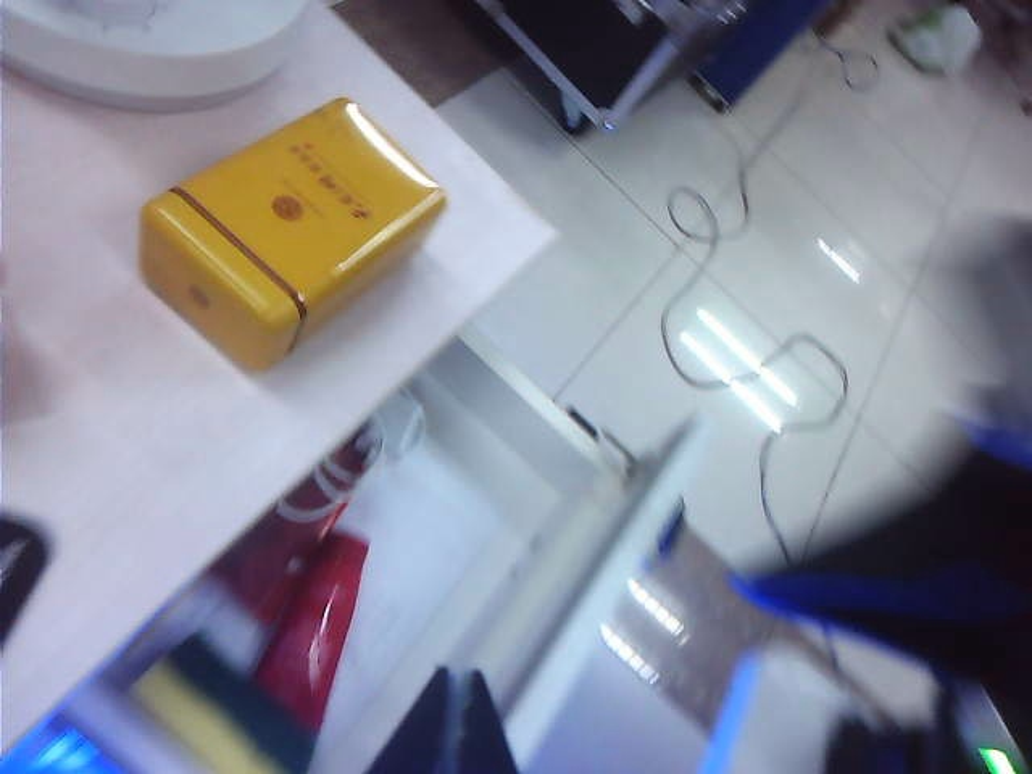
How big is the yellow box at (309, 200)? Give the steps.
Actual size ≈ 14.1 cm
Edges: (178, 311), (386, 136)
Apparent size = √((386 - 178)² + (311 - 136)²) = 272 px
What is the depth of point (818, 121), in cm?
227.7
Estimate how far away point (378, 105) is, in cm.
48.6
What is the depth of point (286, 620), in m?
0.478
